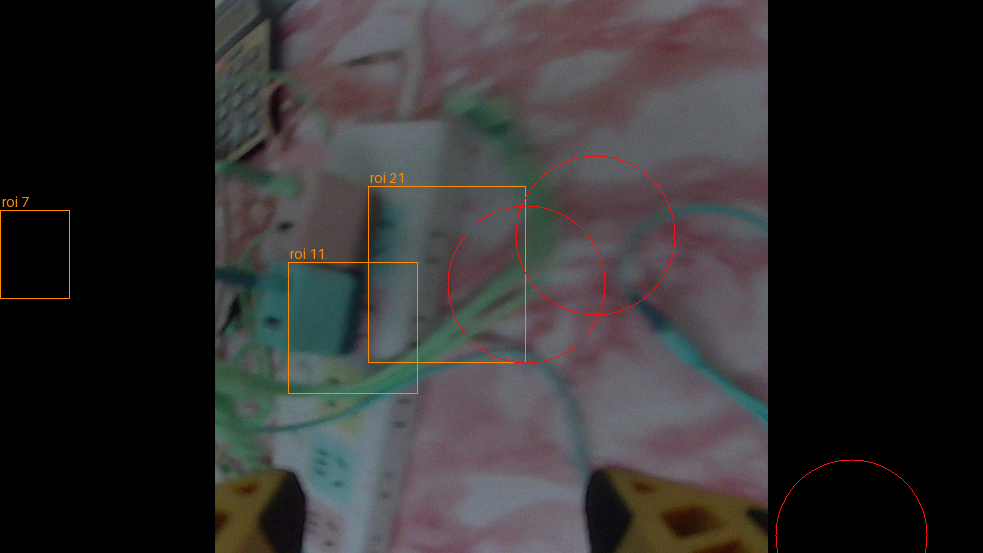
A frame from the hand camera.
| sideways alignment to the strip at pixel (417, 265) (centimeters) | left by 1.5 |
